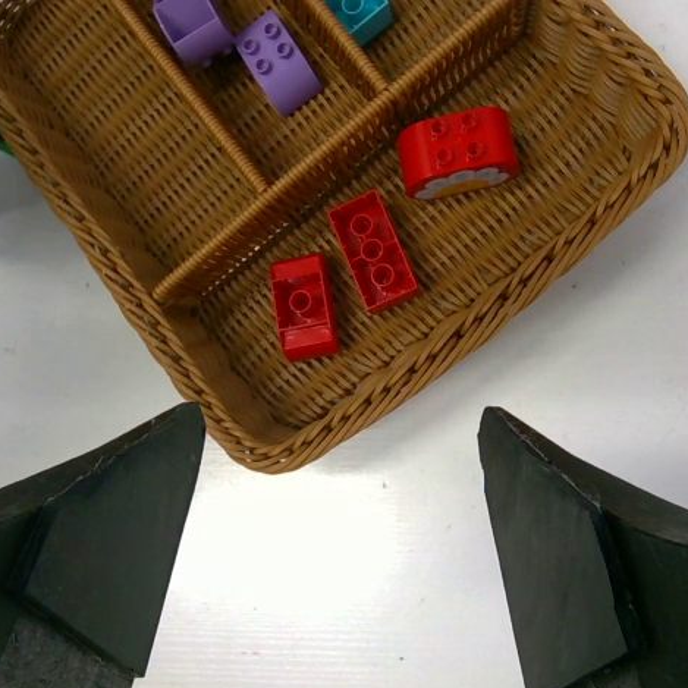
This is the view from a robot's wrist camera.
(1) Suppose a coordinate system puts the red lego at (456, 153) at a higher x than the purple brick at (277, 65). Toward which image side, left or right, does x increase?
A: right
B: left
Solution: A
(2) Someone behind the camera has a finger on the purple brick at (277, 65). Should I tell them to slide it left or right to reach the red lego at (456, 153)?
A: right
B: left
Solution: A
(3) If the photo were rotated 360 degrees, which side would the wicker tray at (179, 179) end up on, right or left?
A: right
B: left
Solution: B
(4) If the camera rolled a full turn around its lens axis, which side of the image would the wicker tray at (179, 179) be on, left or right?
A: left
B: right
Solution: A
